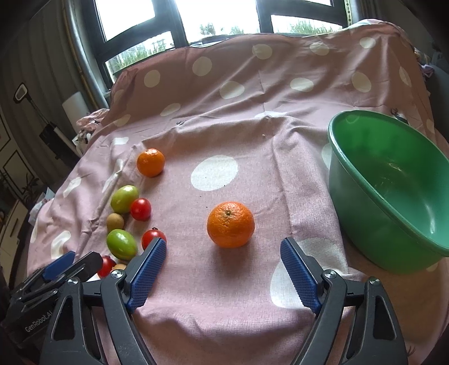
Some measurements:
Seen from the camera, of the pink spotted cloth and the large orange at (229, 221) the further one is the pink spotted cloth.
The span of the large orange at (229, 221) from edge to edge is 4.1 centimetres.
